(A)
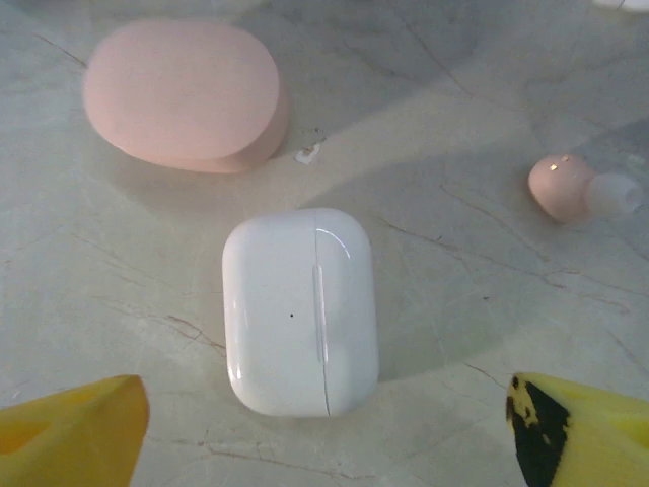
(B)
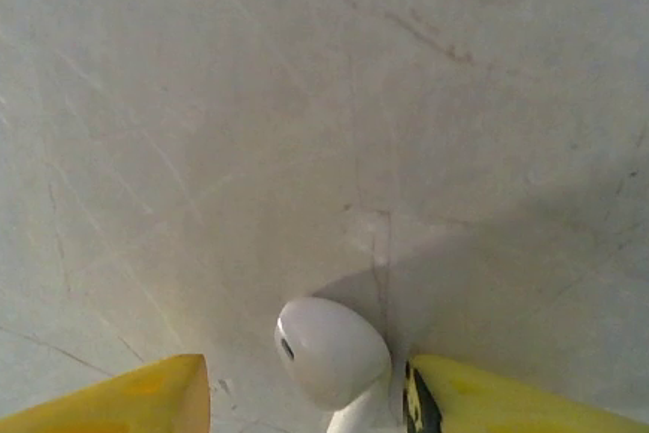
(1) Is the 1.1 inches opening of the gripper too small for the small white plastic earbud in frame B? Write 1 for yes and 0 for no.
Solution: 0
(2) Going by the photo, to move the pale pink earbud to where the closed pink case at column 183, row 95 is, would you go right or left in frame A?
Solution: left
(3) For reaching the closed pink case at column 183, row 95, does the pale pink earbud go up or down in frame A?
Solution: up
